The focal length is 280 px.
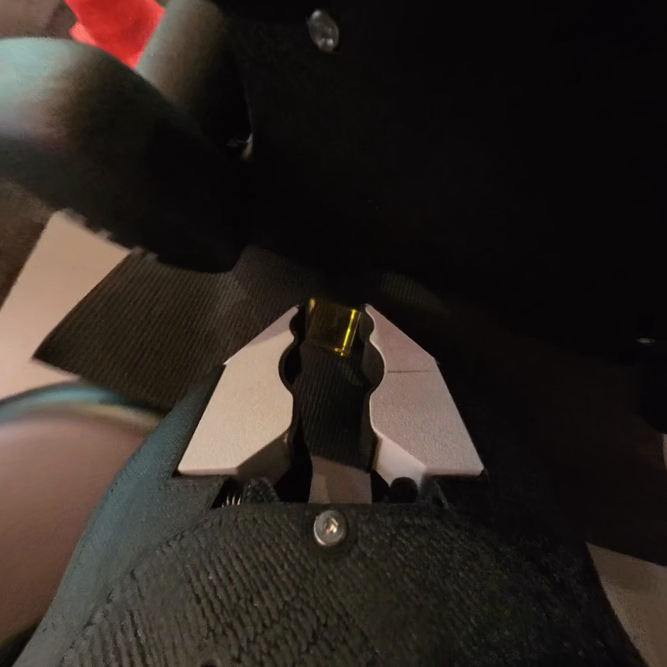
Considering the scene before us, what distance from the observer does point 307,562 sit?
4.6 centimetres

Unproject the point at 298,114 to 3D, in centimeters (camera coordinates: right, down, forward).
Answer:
(-1.0, -6.6, 8.4)

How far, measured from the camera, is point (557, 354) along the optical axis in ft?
0.605

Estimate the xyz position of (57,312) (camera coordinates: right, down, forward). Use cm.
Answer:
(-17.6, -1.3, 17.8)

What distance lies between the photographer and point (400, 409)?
0.078 meters

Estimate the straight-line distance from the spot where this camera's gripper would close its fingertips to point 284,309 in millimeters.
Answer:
38

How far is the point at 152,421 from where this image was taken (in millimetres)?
142

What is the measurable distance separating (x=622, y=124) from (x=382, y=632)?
4.21 inches

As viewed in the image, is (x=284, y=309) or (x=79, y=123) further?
(x=284, y=309)

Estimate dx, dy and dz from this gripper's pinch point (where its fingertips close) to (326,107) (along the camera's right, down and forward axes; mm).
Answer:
(-2, -50, -74)

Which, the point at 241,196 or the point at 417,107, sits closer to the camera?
the point at 417,107

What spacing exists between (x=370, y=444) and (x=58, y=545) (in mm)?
161

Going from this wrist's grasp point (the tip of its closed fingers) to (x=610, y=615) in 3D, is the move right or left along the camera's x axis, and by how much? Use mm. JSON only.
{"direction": "right", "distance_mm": 44}

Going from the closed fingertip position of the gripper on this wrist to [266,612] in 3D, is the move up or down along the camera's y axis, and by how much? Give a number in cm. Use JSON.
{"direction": "down", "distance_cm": 5.4}

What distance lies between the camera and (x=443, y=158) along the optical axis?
84mm

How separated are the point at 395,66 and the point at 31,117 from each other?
0.085 m

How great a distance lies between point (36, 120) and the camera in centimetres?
6.4

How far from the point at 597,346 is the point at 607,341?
0.51 inches

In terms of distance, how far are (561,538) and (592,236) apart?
9.3 centimetres

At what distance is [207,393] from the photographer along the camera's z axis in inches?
3.29

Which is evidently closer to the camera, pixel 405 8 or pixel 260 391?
pixel 405 8

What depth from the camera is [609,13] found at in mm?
47

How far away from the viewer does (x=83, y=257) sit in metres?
0.186

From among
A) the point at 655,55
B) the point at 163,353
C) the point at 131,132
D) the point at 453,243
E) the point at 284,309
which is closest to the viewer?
the point at 655,55

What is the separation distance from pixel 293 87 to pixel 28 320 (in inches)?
8.50

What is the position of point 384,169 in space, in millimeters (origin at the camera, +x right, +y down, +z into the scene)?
(17, -55, 94)

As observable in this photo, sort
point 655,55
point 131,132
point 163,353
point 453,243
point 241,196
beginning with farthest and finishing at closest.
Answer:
1. point 163,353
2. point 453,243
3. point 241,196
4. point 131,132
5. point 655,55
